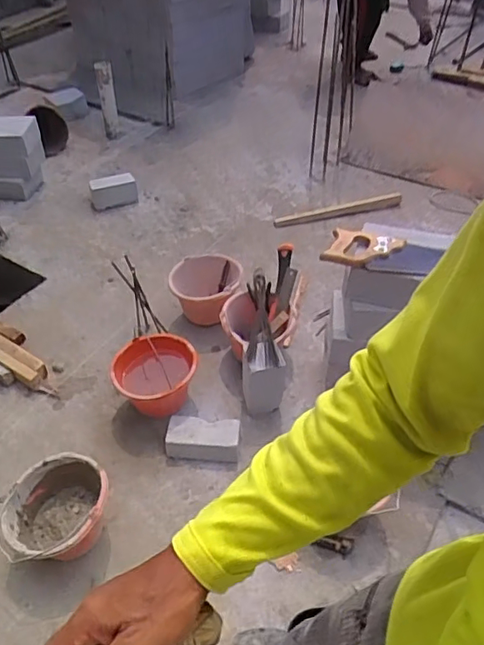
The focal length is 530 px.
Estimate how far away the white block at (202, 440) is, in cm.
148.4
